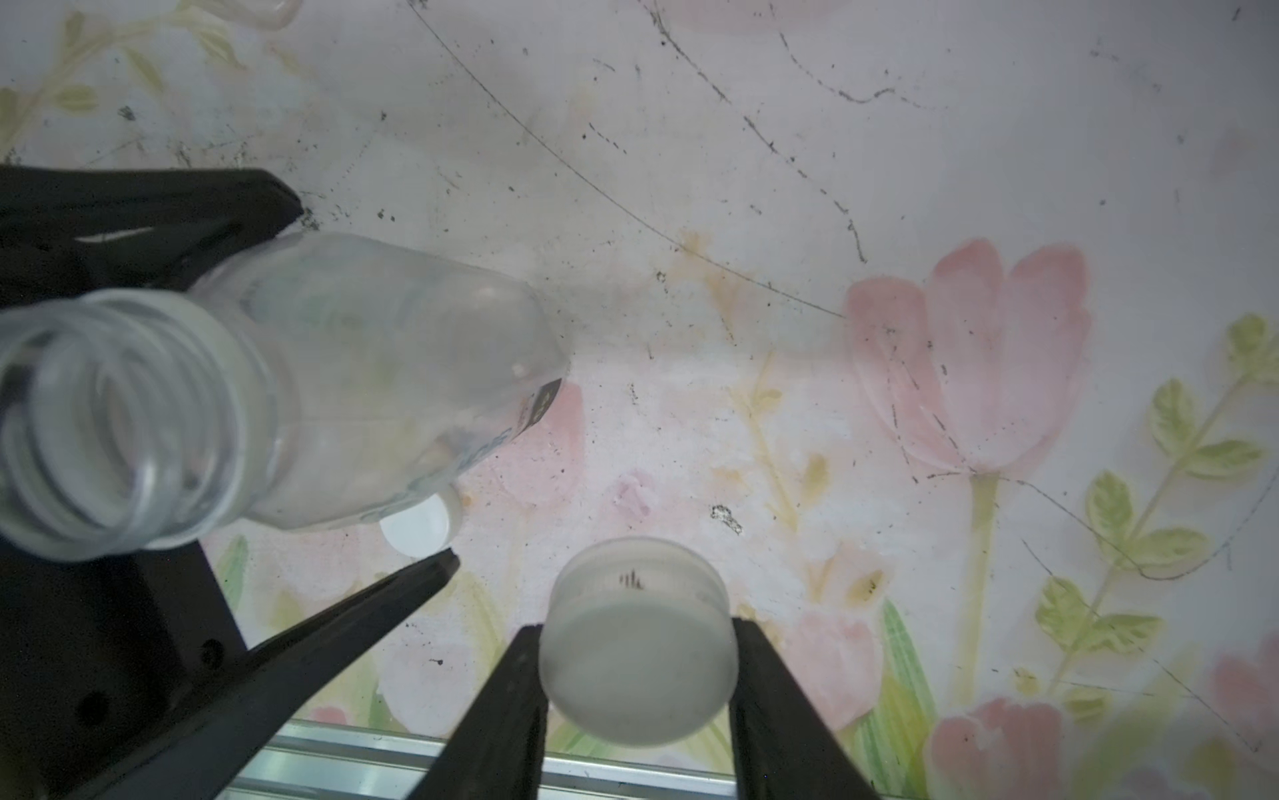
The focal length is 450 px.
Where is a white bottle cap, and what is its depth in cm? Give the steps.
Position in the image: (636, 657)
Endpoints: (539, 641), (736, 641)
Size in the image = 736 - 539 = 197 px
True size ≈ 3.6 cm
Distance = focal length × true size / size in the image = 450 × 3.6 / 197 = 8.2 cm
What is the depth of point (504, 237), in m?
0.219
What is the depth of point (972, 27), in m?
0.188
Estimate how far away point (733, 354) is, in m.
0.214
